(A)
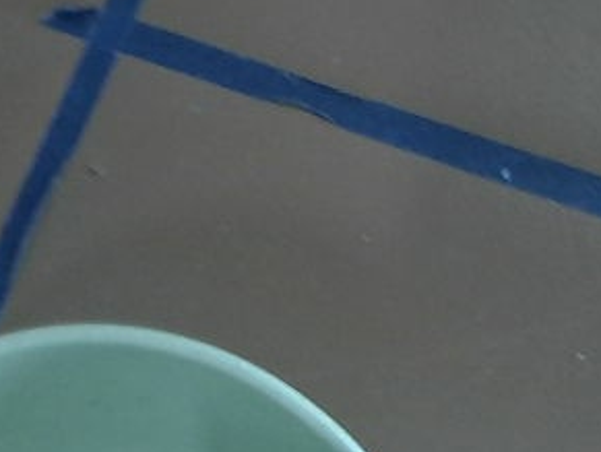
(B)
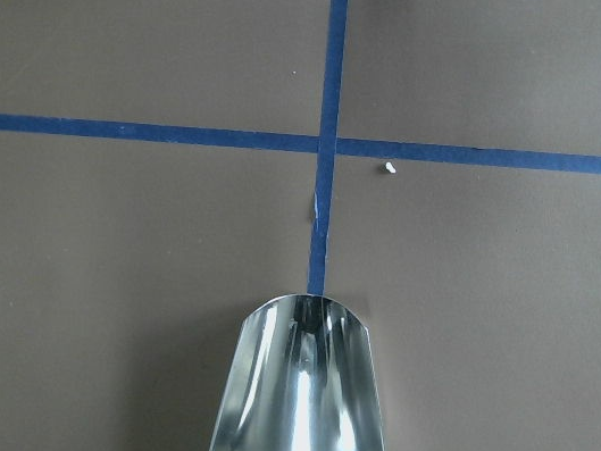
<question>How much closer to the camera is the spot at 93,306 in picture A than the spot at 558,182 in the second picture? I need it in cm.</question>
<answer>5.3</answer>
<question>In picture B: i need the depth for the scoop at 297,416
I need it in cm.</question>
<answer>28.8</answer>
